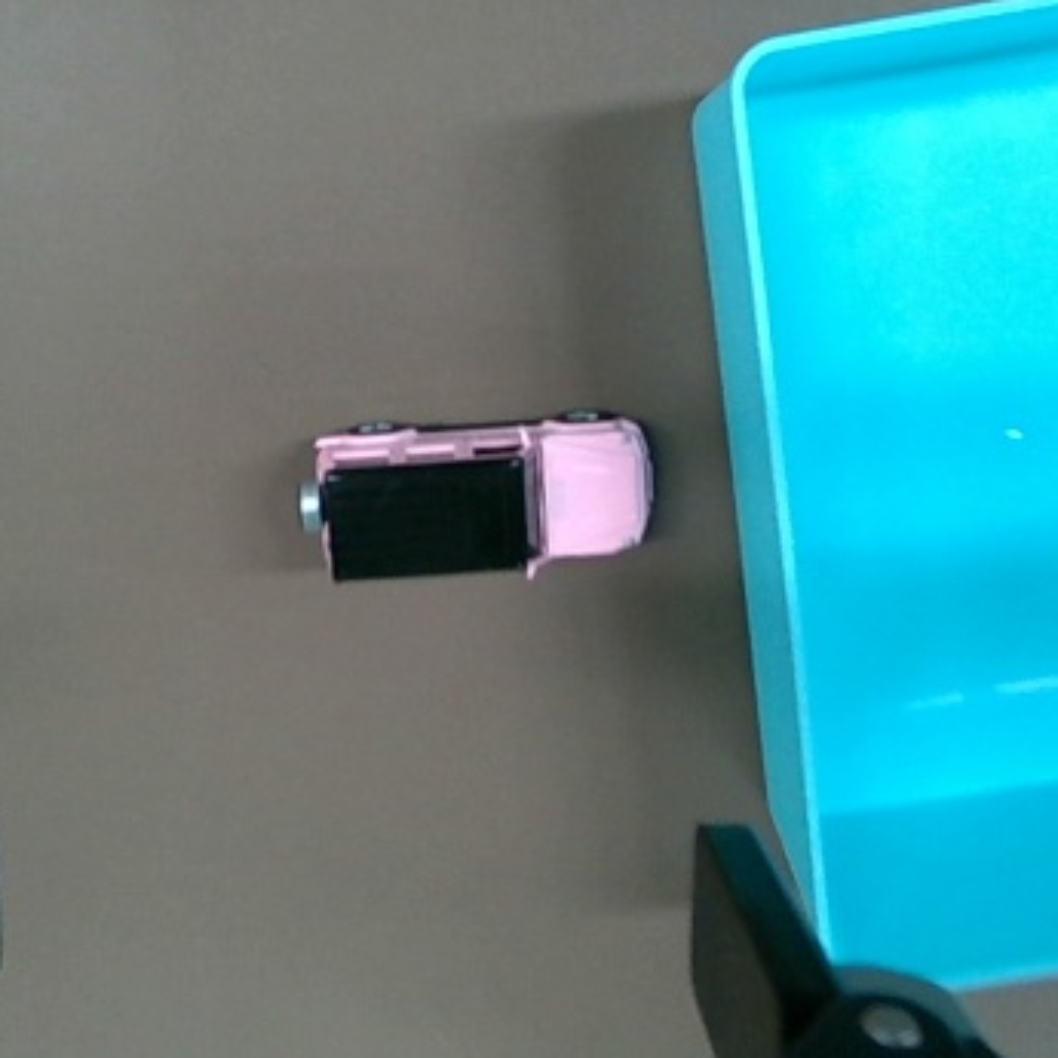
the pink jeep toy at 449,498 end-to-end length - 12.9 cm
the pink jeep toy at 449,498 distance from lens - 42.1 cm
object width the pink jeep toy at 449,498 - 5.3 cm
